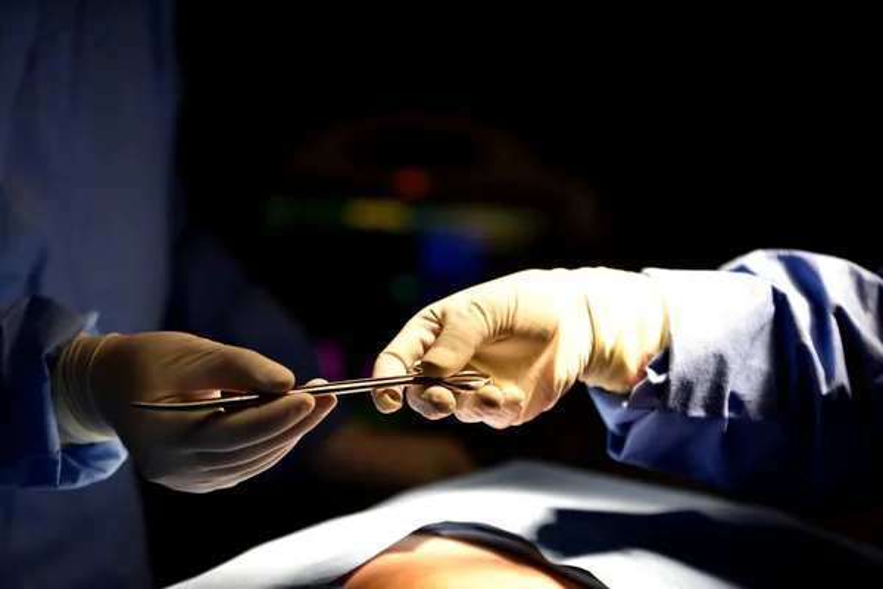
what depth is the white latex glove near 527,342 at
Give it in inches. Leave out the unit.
29.1

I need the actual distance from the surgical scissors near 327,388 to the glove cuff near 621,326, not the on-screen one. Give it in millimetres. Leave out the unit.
221

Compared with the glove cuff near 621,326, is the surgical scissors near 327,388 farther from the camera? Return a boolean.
false

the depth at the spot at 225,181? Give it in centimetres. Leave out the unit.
71.2

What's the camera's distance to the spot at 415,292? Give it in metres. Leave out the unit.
0.791

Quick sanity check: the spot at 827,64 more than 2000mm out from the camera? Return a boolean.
false

